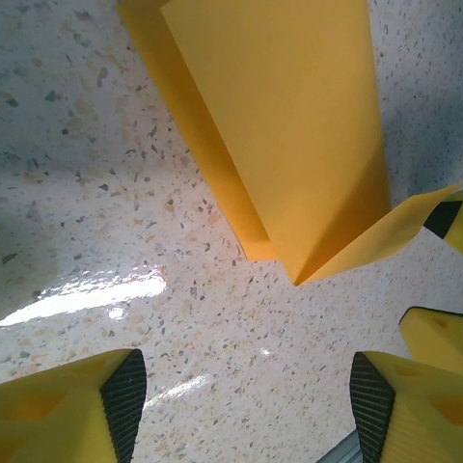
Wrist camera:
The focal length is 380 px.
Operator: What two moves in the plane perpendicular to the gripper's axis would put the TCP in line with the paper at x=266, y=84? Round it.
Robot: Go 1 centimetre right and 6 centimetres up.
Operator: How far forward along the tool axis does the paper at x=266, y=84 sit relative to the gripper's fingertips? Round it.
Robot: 7 centimetres more.
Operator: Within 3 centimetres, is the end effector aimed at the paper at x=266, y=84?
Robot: no
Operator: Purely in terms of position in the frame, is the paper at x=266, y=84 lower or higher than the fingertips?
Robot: In the frame, the paper at x=266, y=84 appears higher than the fingertips.
